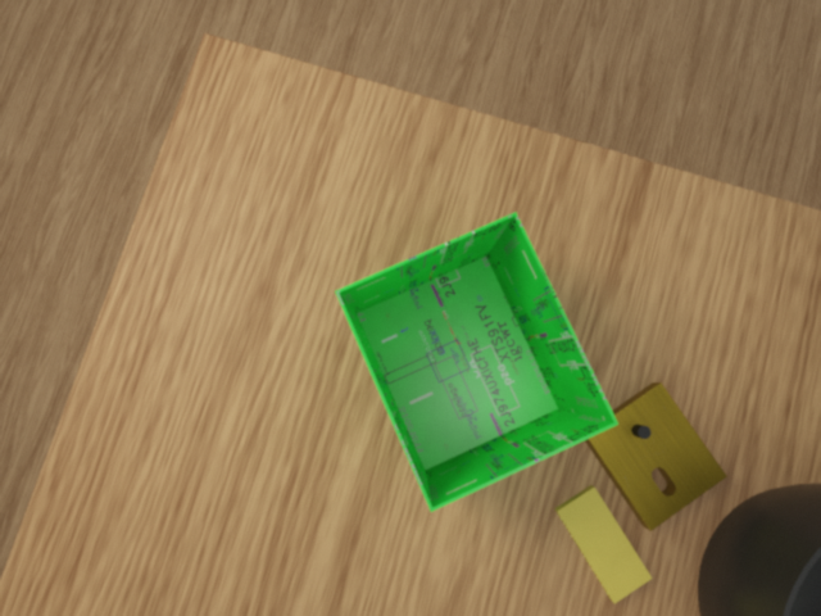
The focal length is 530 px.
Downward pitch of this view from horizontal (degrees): 83
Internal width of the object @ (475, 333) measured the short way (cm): 11
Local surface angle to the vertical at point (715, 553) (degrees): 14
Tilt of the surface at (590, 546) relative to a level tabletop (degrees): 0
